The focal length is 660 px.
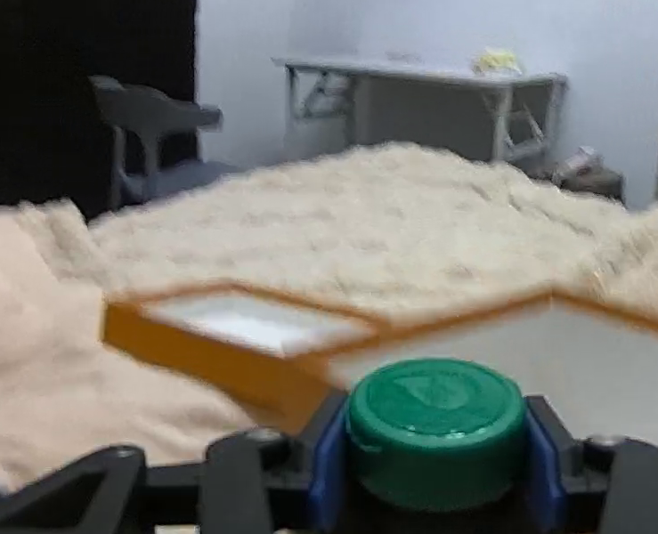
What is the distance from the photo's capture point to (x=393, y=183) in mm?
1497

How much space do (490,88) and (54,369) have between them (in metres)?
1.665

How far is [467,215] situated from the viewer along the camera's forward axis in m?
1.298

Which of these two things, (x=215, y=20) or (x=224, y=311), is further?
(x=215, y=20)

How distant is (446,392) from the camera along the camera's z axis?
124 mm

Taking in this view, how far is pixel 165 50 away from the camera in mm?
2352

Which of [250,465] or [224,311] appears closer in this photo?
[250,465]

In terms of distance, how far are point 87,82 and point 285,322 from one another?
1.668 meters

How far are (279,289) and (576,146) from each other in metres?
1.634

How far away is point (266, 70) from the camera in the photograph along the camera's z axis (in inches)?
113.00

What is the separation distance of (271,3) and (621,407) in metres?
2.743

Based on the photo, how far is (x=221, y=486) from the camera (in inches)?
3.32

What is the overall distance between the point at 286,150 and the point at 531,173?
3.346ft

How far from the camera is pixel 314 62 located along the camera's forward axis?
7.761 ft

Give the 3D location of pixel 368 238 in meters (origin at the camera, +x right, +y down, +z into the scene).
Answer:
(0.068, -0.049, 1.151)

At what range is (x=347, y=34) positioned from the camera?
274.0 centimetres

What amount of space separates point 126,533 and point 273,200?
1317mm

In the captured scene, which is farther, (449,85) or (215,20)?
(215,20)

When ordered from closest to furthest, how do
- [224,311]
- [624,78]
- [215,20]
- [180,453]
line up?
[180,453]
[224,311]
[624,78]
[215,20]

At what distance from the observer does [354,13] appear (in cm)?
268.9

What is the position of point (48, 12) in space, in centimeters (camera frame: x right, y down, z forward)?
(-96.0, -82.2, 194.7)

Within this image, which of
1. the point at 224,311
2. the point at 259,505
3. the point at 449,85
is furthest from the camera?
the point at 449,85

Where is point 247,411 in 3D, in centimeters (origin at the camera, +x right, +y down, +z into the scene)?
(-7.5, 12.8, 57.8)
